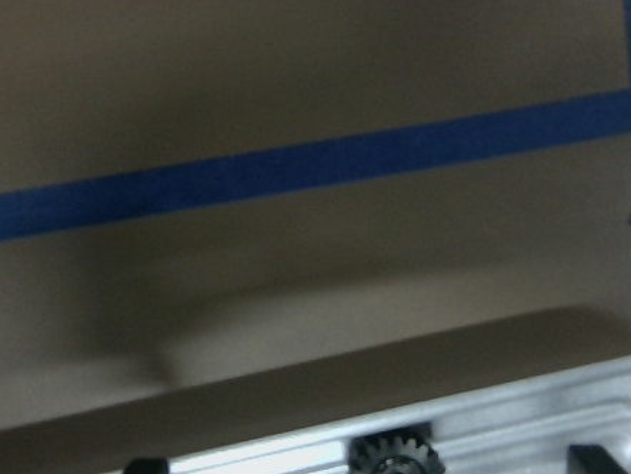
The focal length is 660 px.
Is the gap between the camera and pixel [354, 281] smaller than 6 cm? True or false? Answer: false
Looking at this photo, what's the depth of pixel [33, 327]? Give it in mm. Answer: 146 mm or so.
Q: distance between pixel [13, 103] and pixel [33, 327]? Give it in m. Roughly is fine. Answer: Best guess: 0.05 m.
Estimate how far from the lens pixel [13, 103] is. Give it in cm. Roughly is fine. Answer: Close to 14 cm.
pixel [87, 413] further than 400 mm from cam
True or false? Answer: false
